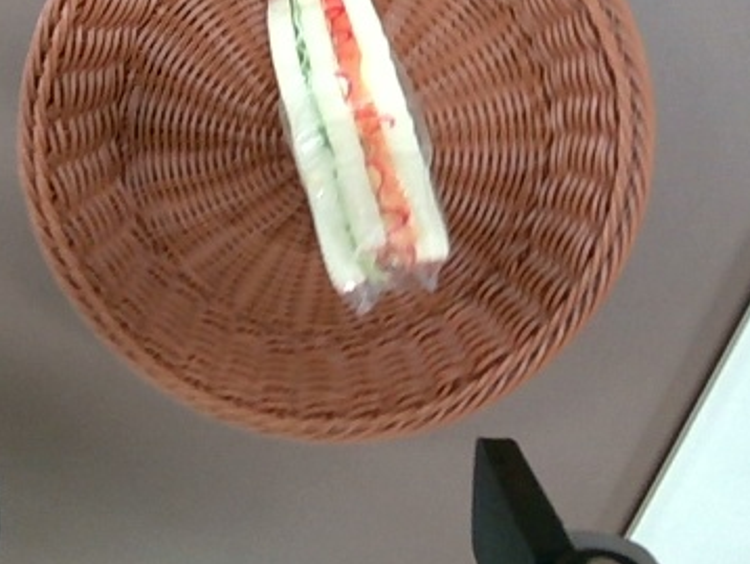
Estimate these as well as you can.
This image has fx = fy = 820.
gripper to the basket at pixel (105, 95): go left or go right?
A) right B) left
B
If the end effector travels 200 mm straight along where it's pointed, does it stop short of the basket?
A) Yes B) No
A
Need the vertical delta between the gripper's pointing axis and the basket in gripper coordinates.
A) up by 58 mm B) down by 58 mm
A
